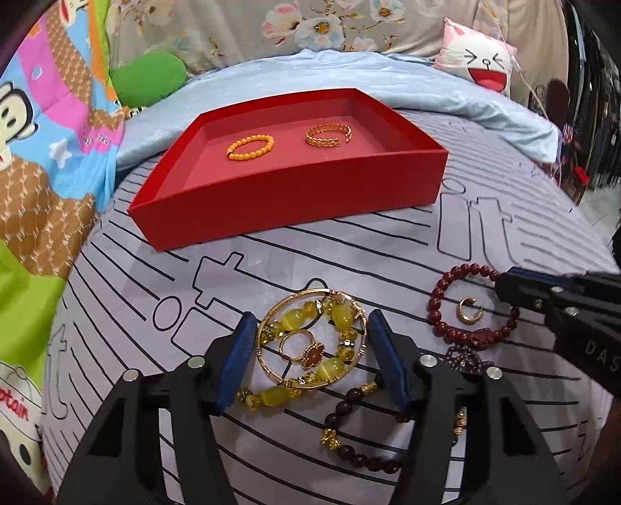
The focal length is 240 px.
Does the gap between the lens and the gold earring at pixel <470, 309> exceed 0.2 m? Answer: no
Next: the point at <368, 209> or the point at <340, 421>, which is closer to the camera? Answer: Between the point at <368, 209> and the point at <340, 421>, the lens is nearest to the point at <340, 421>.
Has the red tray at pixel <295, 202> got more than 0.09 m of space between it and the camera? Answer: yes
